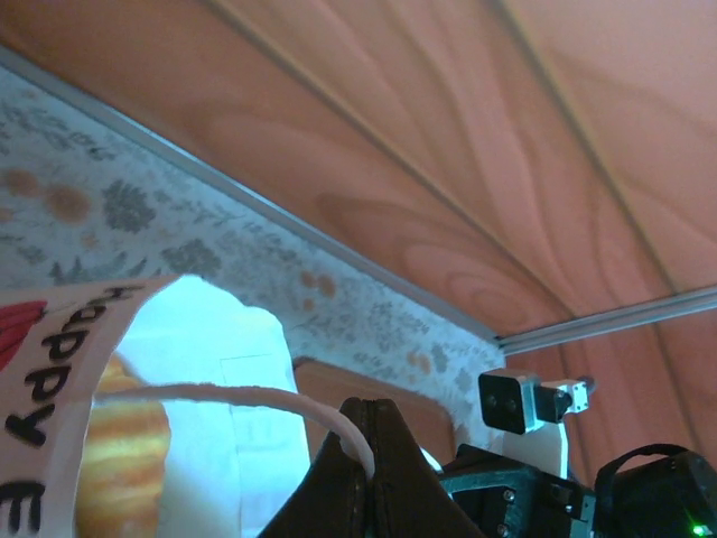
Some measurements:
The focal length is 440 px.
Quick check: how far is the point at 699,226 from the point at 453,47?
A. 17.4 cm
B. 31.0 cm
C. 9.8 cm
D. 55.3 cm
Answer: D
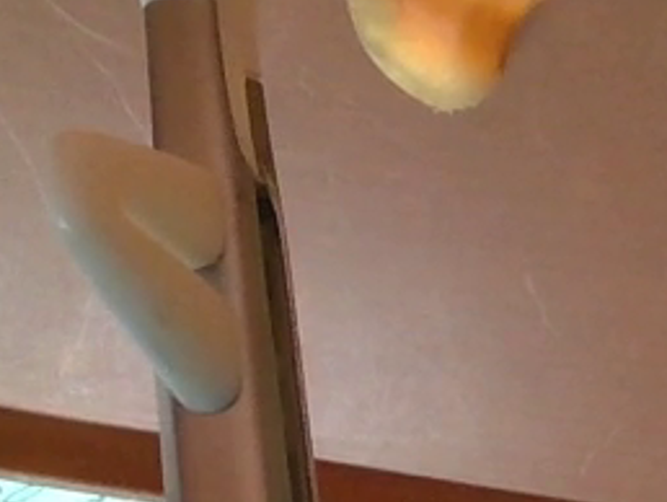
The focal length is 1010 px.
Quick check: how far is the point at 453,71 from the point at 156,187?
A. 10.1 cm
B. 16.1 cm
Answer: A
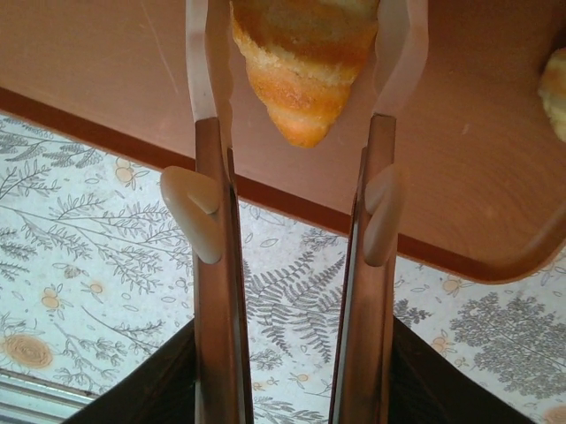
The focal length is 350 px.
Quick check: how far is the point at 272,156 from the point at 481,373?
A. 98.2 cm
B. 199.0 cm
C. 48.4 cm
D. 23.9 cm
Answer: D
